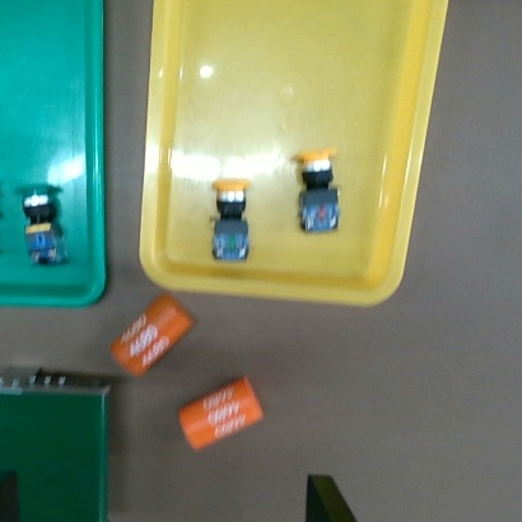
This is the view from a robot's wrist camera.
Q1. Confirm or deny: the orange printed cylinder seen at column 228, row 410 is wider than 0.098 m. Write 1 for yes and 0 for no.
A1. 0

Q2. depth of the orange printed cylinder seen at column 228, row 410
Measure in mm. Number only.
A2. 512

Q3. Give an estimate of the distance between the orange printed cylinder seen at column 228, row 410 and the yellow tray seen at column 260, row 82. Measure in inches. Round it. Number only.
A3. 13

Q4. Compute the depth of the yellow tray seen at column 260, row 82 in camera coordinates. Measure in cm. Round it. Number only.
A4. 48

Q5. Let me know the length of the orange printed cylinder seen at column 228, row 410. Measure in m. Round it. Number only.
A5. 0.08

